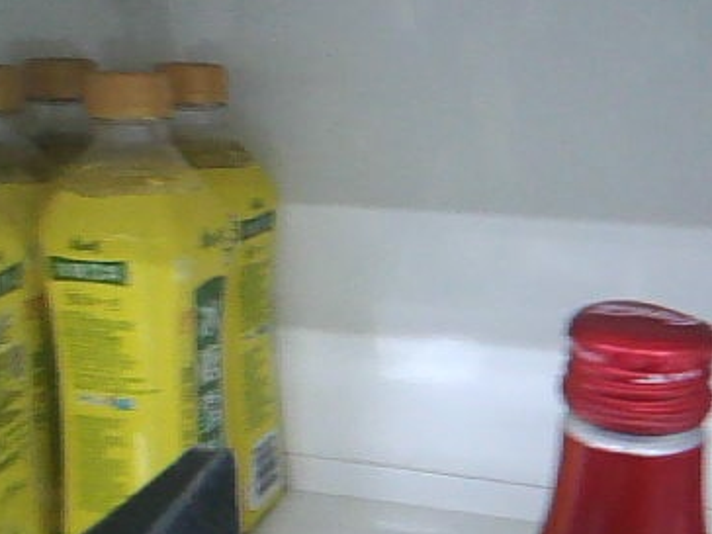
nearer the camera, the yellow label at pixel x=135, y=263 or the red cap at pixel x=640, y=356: the red cap
